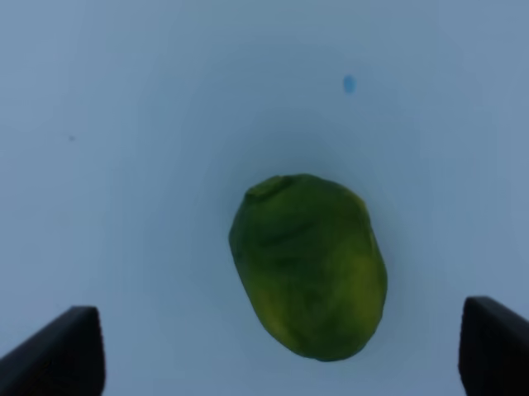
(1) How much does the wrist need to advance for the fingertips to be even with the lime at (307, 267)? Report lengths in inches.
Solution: approx. 3.0 inches
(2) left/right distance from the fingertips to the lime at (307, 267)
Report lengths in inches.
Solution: right: 0.5 inches
